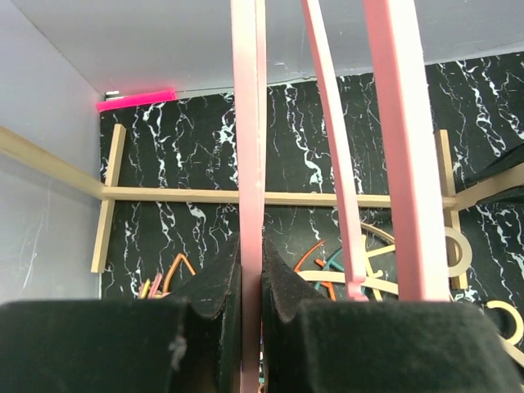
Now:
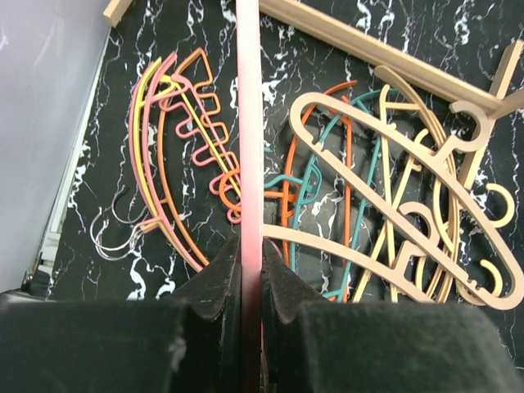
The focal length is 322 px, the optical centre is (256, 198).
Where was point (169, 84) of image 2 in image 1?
hidden
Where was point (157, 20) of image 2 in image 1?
[137, 237]
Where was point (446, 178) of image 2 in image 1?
hidden
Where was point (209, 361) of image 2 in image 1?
on the gripper
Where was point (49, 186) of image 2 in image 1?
out of view
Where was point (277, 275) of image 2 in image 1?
on the gripper
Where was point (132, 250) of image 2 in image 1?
out of view
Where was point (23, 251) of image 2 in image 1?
out of view
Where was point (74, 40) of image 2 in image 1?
[73, 290]
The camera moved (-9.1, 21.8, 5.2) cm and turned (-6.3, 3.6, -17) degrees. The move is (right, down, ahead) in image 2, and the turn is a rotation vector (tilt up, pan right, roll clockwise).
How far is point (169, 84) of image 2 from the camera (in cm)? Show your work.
In image 1: hidden, so can't triangulate
Depth ~ 46.5 cm
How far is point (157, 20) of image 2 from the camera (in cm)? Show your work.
In image 1: (137, 237)
Lens distortion: small
Corrected for the turn = (137, 237) rotated by (6.3, -3.6, 17) degrees = (113, 162)
Parallax in y = 162 - 20 = 142 px
Pixels from centre = 162 - 198 = -36 px
Depth = (focal length * move down - pixels from centre * move ahead) / parallax = (322 * 21.8 - (-36) * 5.2) / 142 = (7019.6 - (-187.2)) / 142 = 7206.8 / 142 = 50.8 cm
